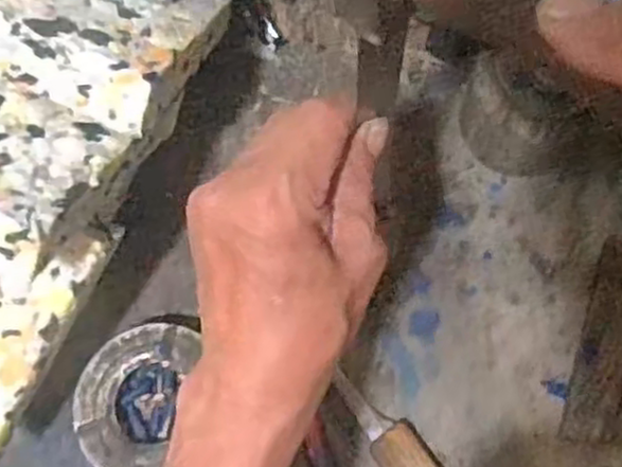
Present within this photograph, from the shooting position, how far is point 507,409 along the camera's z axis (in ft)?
1.928

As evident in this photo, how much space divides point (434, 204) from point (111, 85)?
28.9 cm

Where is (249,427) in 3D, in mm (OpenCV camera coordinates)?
(-21, 71, 292)

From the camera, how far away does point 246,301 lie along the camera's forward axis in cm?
28.6

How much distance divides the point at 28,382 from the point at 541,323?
0.368 meters

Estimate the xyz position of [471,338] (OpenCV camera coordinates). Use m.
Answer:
(0.129, 0.083, 0.602)

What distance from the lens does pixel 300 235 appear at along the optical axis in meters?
0.276

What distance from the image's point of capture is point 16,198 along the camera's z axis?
40.0 centimetres

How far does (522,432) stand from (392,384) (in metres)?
0.107

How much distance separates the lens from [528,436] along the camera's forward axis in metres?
0.581

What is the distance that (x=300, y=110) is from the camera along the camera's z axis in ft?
0.949

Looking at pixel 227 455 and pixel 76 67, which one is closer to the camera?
pixel 227 455

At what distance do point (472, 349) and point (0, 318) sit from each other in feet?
1.092

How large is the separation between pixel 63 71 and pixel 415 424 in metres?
0.352

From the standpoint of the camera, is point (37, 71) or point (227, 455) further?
point (37, 71)

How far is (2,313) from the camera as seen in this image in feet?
1.588

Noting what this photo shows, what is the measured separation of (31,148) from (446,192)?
32.7cm

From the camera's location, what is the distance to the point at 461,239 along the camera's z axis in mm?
617

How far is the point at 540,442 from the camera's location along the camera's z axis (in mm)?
579

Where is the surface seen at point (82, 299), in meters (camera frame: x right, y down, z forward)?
(-0.134, 0.038, 0.485)
